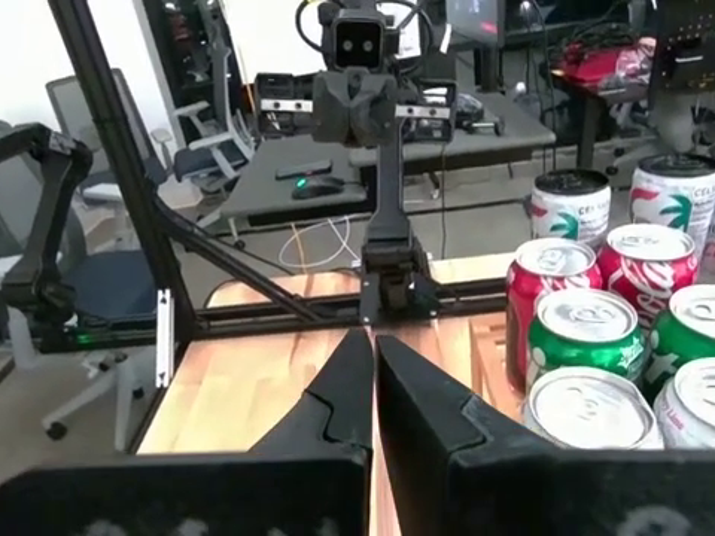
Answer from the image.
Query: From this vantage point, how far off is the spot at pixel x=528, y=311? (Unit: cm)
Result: 35.2
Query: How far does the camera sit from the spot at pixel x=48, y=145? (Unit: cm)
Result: 78.2
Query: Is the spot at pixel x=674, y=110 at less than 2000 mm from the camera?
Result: no
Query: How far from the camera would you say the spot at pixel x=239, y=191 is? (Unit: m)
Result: 1.296
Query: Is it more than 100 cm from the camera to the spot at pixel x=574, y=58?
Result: yes
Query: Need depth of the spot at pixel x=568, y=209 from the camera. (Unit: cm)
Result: 37.0
